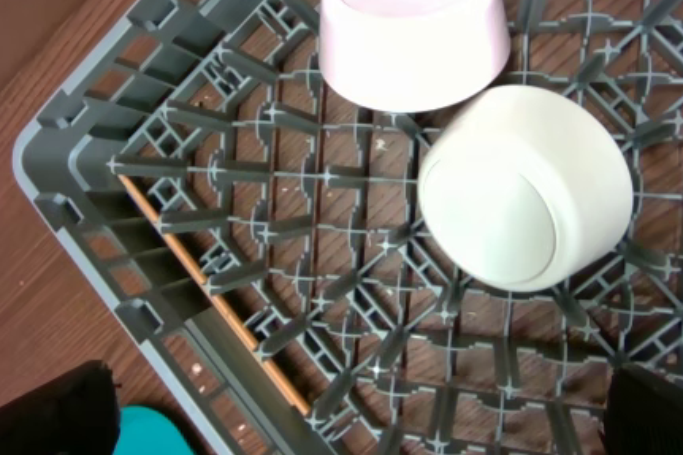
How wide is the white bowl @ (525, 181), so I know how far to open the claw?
10.6 cm or so.
